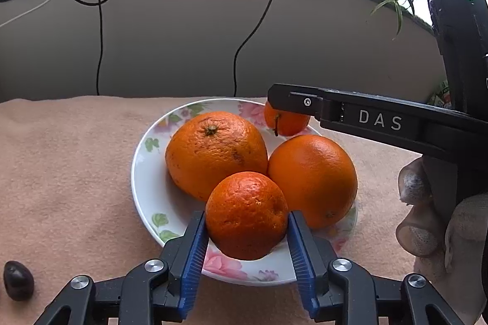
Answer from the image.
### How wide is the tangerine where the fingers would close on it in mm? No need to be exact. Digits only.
37

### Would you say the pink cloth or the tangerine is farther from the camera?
pink cloth

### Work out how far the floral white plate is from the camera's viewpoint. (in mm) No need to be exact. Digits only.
167

